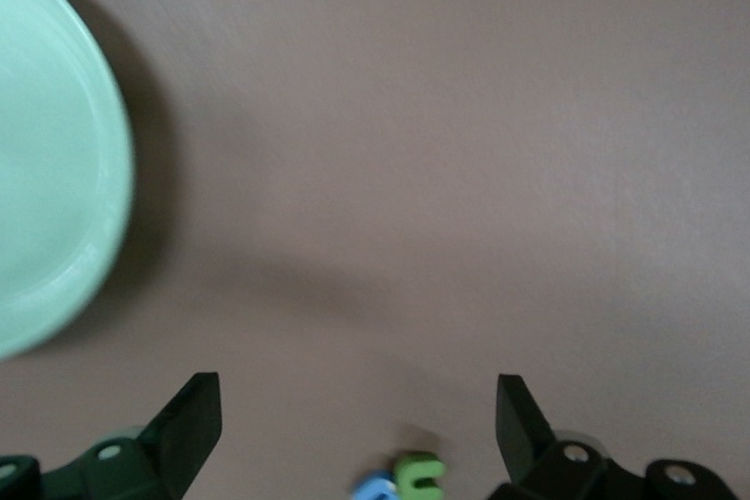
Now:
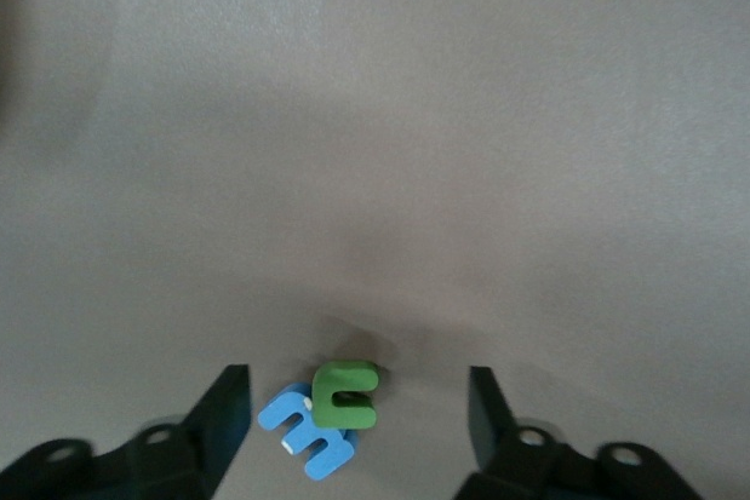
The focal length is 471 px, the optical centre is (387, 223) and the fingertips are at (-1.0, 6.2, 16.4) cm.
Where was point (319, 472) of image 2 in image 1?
out of view
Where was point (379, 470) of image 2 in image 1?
out of view
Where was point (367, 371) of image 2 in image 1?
[435, 461]
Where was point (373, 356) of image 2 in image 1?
[437, 449]
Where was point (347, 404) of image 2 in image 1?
[422, 487]
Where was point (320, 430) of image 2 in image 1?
out of view
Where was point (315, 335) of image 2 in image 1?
[394, 436]
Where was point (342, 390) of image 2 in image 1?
[418, 477]
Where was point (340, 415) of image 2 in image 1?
[417, 494]
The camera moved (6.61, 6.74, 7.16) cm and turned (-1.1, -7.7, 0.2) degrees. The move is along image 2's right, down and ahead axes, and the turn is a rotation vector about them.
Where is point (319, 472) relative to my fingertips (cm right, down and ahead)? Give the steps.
In image 1: out of view, so can't triangulate
Depth by eye ≈ 18.2 cm
Right of the camera = (x - centre x) × depth / focal length = (319 - 387) × 18.2 / 471 = -2.6 cm
Down from the camera = (y - centre y) × depth / focal length = (472 - 223) × 18.2 / 471 = 9.6 cm
From the fingertips = (right, down, depth) - fingertips = (-2.6, 9.6, 18.2) - (-1.0, 6.2, 16.4) = (-1.6, 3.4, 1.8) cm
Between the fingers? no
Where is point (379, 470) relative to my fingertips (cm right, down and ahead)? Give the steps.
In image 1: out of view, so can't triangulate
Depth by eye ≈ 18.7 cm
Right of the camera = (x - centre x) × depth / focal length = (379 - 387) × 18.7 / 471 = -0.3 cm
Down from the camera = (y - centre y) × depth / focal length = (470 - 223) × 18.7 / 471 = 9.8 cm
From the fingertips = (right, down, depth) - fingertips = (-0.3, 9.8, 18.7) - (-1.0, 6.2, 16.4) = (0.7, 3.6, 2.3) cm
Between the fingers? no
